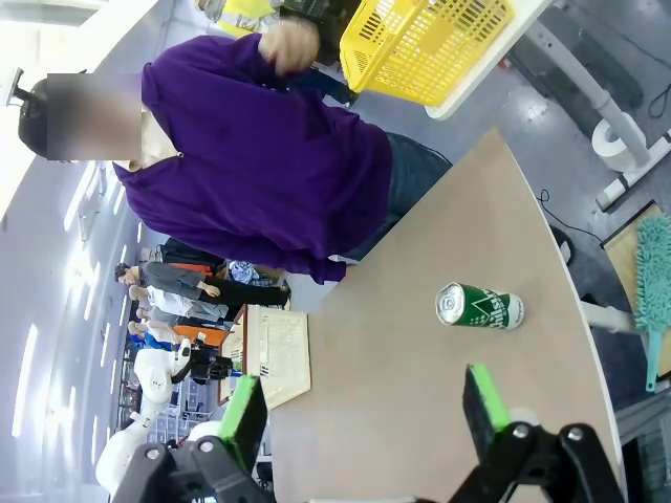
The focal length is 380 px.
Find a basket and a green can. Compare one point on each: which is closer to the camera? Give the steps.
Basket: pixel (409, 49), depth: about 58.2 cm
Green can: pixel (462, 304), depth: about 42.0 cm
Compare the depths: 42.0 < 58.2
Closer to the camera: green can
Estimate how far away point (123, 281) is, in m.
3.221
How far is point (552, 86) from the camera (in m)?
1.042
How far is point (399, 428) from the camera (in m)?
0.682
